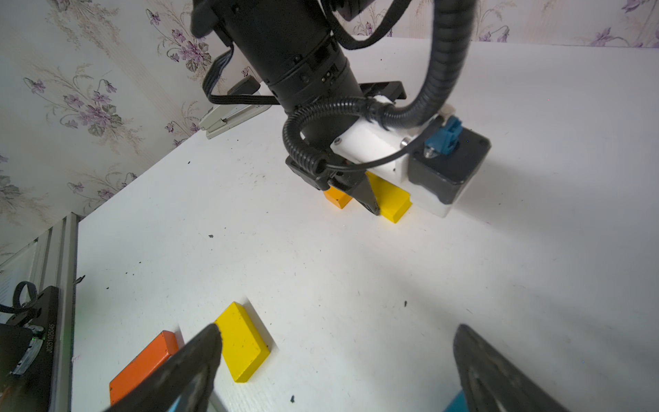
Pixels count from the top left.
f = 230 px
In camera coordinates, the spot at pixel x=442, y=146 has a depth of 12.8 cm.
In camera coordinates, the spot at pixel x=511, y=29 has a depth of 37.7 cm.
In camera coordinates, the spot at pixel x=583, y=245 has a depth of 18.0 cm.
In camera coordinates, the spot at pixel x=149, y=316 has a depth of 27.7 cm.
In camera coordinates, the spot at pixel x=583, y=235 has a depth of 18.3 cm.
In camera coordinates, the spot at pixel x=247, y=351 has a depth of 20.3 cm.
